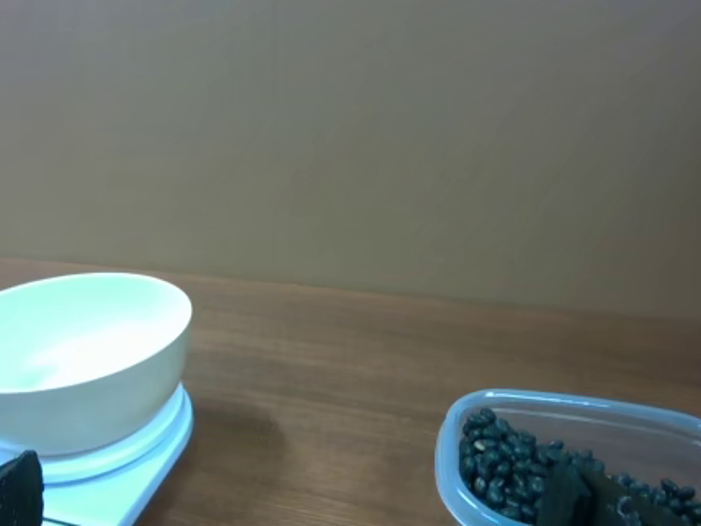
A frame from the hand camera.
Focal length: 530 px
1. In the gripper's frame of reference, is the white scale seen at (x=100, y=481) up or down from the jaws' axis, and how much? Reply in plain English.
The gripper's vertical error to the white scale seen at (x=100, y=481), expressed in its own frame, is 16.8 cm down.
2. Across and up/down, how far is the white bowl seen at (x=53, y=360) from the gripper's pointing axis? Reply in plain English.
Aligning the claw with the white bowl seen at (x=53, y=360) in gripper coordinates takes 19.1 cm left and 14.3 cm down.
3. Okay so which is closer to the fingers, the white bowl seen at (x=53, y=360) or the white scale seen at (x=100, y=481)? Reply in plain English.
Measured against the white bowl and the white scale, the gripper tips sit closer to the white scale.
